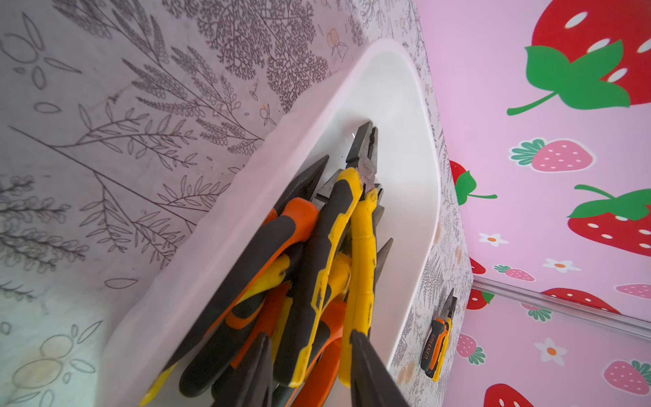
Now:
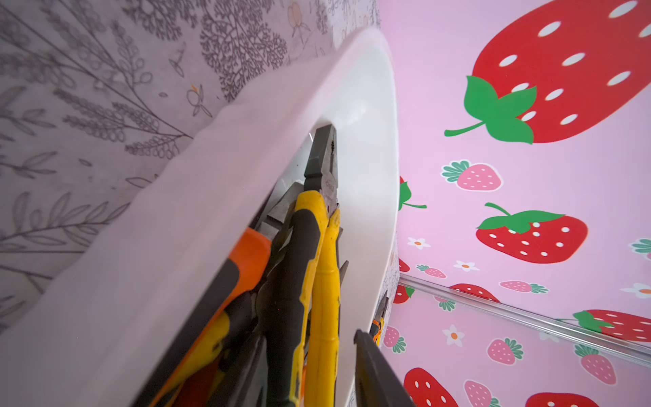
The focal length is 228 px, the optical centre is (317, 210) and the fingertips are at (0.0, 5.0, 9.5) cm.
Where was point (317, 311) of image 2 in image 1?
[354, 270]
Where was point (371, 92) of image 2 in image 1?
[397, 89]
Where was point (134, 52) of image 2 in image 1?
[231, 91]
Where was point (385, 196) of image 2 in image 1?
[425, 180]
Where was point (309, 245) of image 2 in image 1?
[341, 203]
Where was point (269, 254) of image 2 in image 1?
[316, 217]
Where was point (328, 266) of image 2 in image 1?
[364, 232]
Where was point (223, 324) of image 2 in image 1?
[285, 259]
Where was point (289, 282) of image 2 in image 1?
[322, 225]
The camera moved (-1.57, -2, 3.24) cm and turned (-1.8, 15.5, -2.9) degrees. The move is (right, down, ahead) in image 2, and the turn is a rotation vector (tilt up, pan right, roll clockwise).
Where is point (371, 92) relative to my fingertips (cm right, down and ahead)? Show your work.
Same point in image 1: (397, 89)
Lens distortion: small
Corrected for the turn = (397, 89) rotated by (1.8, -15.5, 2.9) degrees = (339, 90)
Parallax in x = 339 - 371 = -32 px
Pixels from centre = 339 - 317 = 22 px
Depth = (focal length * move right - pixels from centre * move ahead) / parallax = (228 * (-1.57) - 22 * 3.24) / (-32) = (-357.96 - 71.28) / (-32) = -429.24 / (-32) = 13.4 cm
Right of the camera ≈ 3.1 cm
Down from the camera ≈ -6.6 cm
From the fingertips = (right, down, depth) - fingertips = (3.1, -6.6, 13.4) - (0.0, 5.0, 9.5) = (3.1, -11.6, 3.9) cm
If I closed now, would that point be between the fingertips? no
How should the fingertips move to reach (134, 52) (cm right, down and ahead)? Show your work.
Same point in image 1: (231, 91)
Lens distortion: small
Corrected for the turn = (231, 91) rotated by (1.8, -15.5, 2.9) degrees = (156, 55)
Parallax in x = 156 - 134 = 22 px
Pixels from centre = 156 - 317 = -161 px
Depth = (focal length * move right - pixels from centre * move ahead) / parallax = (228 * (-1.57) - (-161) * 3.24) / 22 = (-357.96 - (-521.64)) / 22 = 163.68 / 22 = 7.4 cm
Right of the camera ≈ -6.0 cm
Down from the camera ≈ -4.9 cm
From the fingertips = (right, down, depth) - fingertips = (-6.0, -4.9, 7.4) - (0.0, 5.0, 9.5) = (-6.0, -9.9, -2.1) cm
If I closed now, would that point be between the fingertips? no
